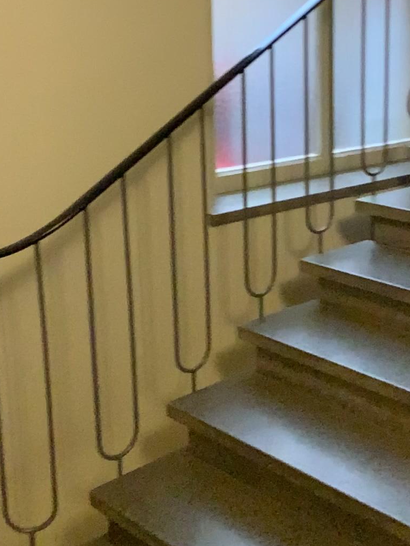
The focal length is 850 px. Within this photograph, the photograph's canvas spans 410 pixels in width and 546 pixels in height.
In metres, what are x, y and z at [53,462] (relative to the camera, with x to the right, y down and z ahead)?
(-0.45, 0.56, 2.64)

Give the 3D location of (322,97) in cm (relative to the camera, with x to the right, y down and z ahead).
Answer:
(45, -68, 321)

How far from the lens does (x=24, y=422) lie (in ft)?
9.02

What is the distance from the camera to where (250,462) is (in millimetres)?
2511

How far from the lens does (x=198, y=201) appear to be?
3.05m

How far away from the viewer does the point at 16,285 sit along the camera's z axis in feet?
8.77

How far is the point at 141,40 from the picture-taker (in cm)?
275

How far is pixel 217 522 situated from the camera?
2.40 m

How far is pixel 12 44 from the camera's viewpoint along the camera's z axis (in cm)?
248

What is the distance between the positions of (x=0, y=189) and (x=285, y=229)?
1199 millimetres

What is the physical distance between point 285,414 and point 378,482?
1.48 feet

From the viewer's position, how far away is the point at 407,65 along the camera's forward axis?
10.8ft

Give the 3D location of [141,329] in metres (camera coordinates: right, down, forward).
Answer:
(-0.22, 0.19, 2.99)

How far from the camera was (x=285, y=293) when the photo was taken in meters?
3.34
